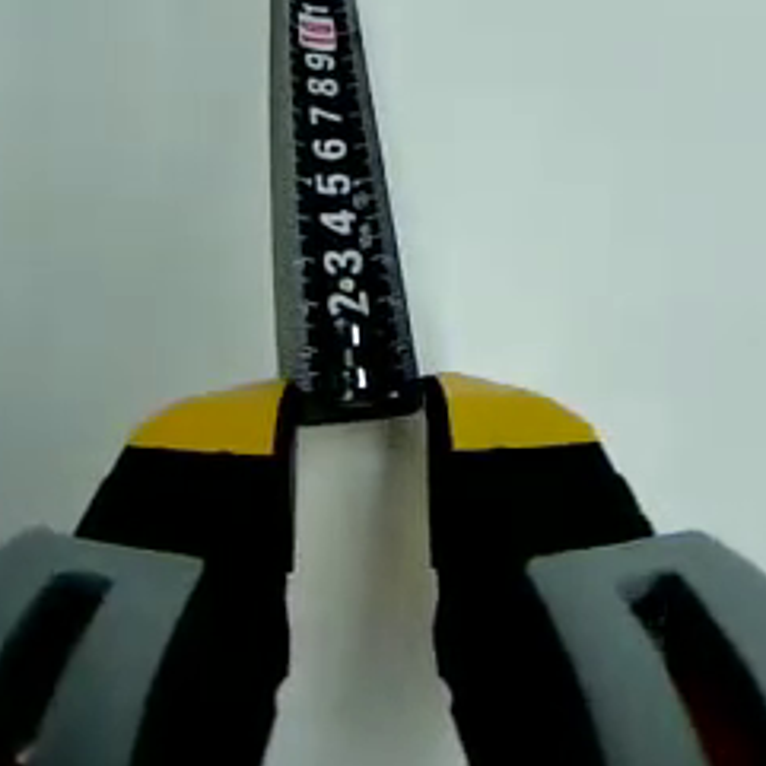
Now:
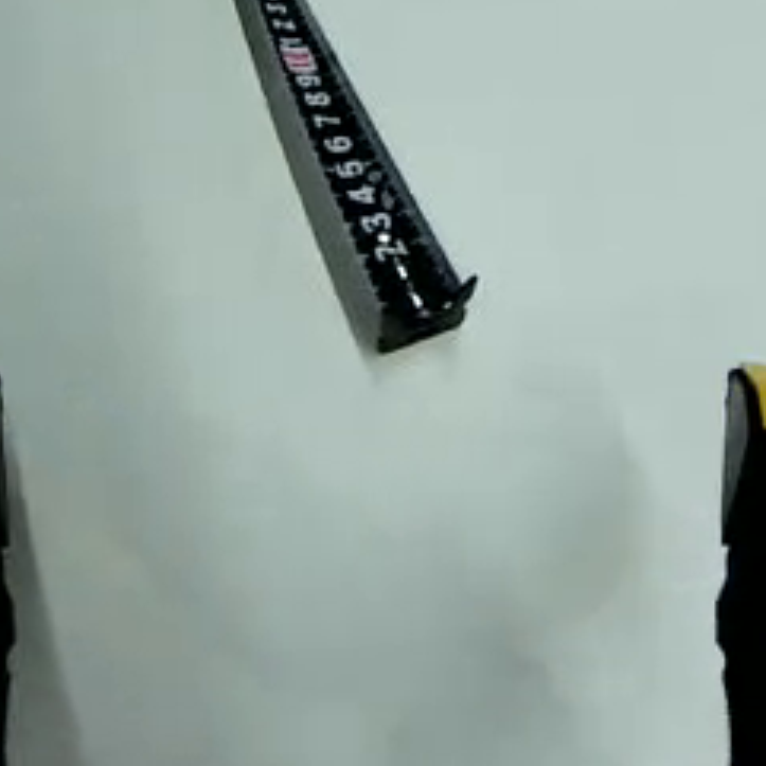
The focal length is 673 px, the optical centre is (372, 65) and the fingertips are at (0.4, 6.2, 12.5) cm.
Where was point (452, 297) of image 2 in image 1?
[403, 386]
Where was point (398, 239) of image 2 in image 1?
[363, 291]
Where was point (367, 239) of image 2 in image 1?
[323, 282]
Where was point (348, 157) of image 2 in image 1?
[335, 168]
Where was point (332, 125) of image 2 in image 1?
[329, 123]
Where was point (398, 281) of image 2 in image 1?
[344, 349]
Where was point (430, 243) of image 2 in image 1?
[399, 306]
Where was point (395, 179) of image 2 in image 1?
[383, 212]
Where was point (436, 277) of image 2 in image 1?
[392, 355]
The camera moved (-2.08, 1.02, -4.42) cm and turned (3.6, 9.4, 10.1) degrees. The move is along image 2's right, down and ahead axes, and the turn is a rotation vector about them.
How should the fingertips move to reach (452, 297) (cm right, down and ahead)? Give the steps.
In image 1: (403, 386)
Lens distortion: large, but it mostly cancels out here
With the camera's turn undone = (403, 386) rotated by (-3.6, -9.4, -10.1) degrees = (354, 438)
Shift in y = 438 - 297 = 141 px
Pixels from centre = 438 - 65 = 373 px
Depth = (focal length * move down - pixels from centre * move ahead) / shift = (673 * 1.02 - 373 * (-4.42)) / 141 = (686.46 - (-1648.66)) / 141 = 2335.12 / 141 = 16.6 cm
Right of the camera: about 2.1 cm
Down from the camera: about 6.0 cm
From the fingertips = (right, down, depth) - fingertips = (2.1, 6.0, 16.6) - (0.4, 6.2, 12.5) = (1.7, -0.2, 4.1) cm
Between the fingers? no
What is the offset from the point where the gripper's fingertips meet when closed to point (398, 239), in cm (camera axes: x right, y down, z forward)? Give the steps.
In image 1: (363, 291)
Lens distortion: small
With the camera's turn undone = (363, 291) rotated by (-3.6, -9.4, -10.1) degrees = (296, 350)
Shift in y = 350 - 239 = 111 px
Pixels from centre = 350 - 65 = 285 px
Depth = (focal length * move down - pixels from centre * move ahead) / shift = (673 * 1.02 - 285 * (-4.42)) / 111 = (686.46 - (-1259.7)) / 111 = 1946.16 / 111 = 17.5 cm
Right of the camera: about 0.7 cm
Down from the camera: about 4.7 cm
From the fingertips = (right, down, depth) - fingertips = (0.7, 4.7, 17.5) - (0.4, 6.2, 12.5) = (0.3, -1.5, 5.0) cm
Between the fingers? no
